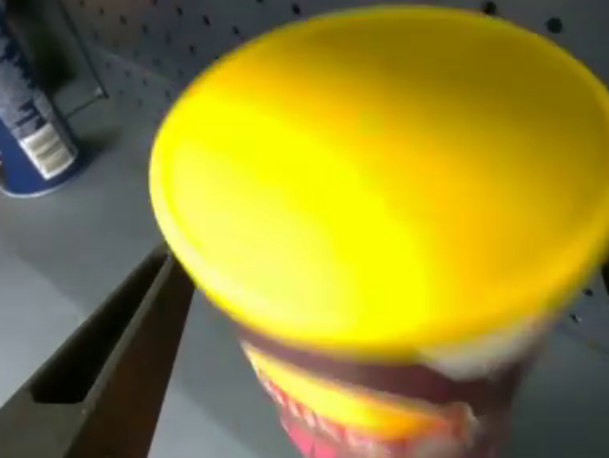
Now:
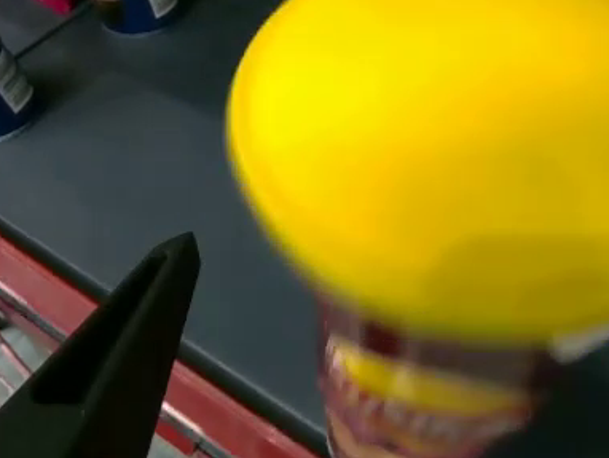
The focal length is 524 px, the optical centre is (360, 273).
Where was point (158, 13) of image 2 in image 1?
[48, 174]
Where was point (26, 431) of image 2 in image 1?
on the gripper
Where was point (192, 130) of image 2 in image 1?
[48, 311]
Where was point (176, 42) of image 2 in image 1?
[68, 201]
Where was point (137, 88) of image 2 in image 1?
[10, 256]
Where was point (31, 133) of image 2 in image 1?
out of view
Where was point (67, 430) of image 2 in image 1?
on the gripper
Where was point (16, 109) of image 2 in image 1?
out of view
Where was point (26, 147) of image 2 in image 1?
out of view
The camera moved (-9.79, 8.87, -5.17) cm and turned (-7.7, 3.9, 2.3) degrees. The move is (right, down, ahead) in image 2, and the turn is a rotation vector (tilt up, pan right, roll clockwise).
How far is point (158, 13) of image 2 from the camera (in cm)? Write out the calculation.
Same point in image 1: (48, 174)
Lens distortion: small
Without the rotation = (48, 174) rotated by (7.7, -3.9, -2.3) degrees = (-20, 107)
Shift in x = -20 - 158 = -178 px
Pixels from centre = -20 - 360 = -380 px
Depth = (focal length · move right - pixels from centre · move ahead) / shift = (524 · (-9.79) - (-380) · (-5.17)) / (-178) = (-5129.96 - 1964.6) / (-178) = -7094.56 / (-178) = 39.9 cm
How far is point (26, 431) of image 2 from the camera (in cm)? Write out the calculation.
Same point in image 1: it moves with the camera, so can't triangulate
Depth ≈ 7.1 cm
